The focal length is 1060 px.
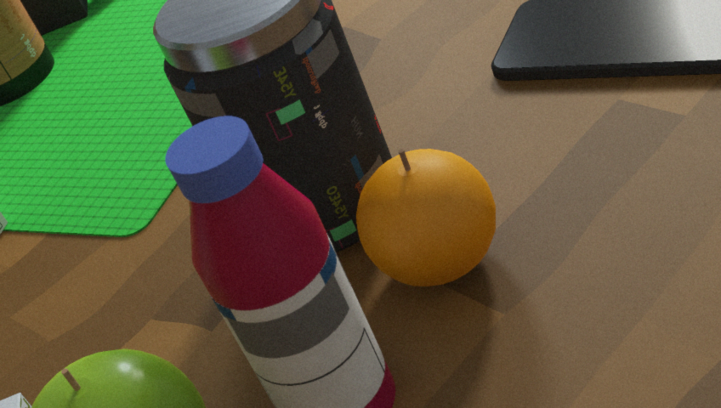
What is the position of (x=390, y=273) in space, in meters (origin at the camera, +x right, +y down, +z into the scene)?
(0.013, 0.030, 0.454)

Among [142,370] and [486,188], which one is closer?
[142,370]

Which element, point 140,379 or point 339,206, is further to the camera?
point 339,206

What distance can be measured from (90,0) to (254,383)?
0.468 meters

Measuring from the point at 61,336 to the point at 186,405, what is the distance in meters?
0.153

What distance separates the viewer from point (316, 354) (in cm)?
38.7

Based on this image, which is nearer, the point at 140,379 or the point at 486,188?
the point at 140,379

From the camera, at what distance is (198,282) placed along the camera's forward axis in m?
0.526

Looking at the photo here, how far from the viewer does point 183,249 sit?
550 mm

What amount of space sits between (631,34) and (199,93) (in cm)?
23.7

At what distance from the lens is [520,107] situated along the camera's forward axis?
55.0 cm

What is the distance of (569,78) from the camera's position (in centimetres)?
55.4

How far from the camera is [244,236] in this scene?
14.03 inches

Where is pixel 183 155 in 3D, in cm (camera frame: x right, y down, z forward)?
(-5.9, -1.6, 35.3)

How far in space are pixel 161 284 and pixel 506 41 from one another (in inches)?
9.01

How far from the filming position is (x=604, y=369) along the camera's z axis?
40.8 cm

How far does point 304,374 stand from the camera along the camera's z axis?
0.391 m
